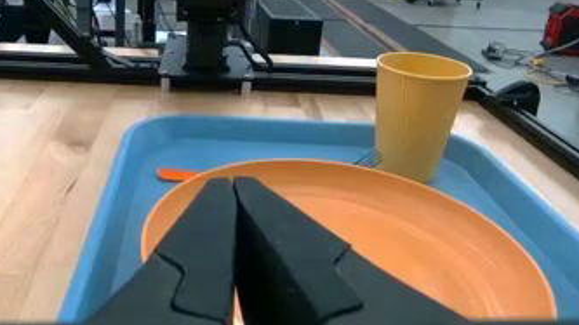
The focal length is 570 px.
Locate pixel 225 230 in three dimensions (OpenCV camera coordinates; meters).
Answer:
(-0.009, 0.010, 0.081)

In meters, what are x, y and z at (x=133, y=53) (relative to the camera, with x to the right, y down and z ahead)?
(-0.234, -0.164, 0.813)

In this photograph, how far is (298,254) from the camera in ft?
0.25

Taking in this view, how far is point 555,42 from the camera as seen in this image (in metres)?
4.48

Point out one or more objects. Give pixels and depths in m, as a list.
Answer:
- plate (399, 251): 0.452 m

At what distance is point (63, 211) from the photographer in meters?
0.44

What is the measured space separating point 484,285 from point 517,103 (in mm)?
425

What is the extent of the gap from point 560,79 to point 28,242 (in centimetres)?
424.2

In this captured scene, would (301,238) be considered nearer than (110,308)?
No

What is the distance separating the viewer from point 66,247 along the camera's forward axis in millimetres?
398

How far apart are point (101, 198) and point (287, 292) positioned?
1.239ft

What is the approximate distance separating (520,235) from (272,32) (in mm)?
2362

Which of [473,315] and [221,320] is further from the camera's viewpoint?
[473,315]

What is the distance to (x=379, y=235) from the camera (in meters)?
0.47

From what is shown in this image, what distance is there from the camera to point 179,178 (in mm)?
508

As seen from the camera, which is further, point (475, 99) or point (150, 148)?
point (475, 99)

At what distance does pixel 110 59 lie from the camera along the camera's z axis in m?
0.76

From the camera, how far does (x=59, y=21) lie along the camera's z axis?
2.278 feet
